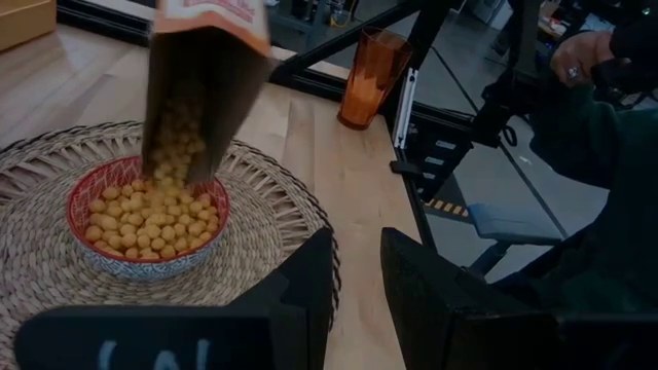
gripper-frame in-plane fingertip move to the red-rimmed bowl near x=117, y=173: left 197 mm, down 31 mm
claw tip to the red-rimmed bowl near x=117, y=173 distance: 267 mm
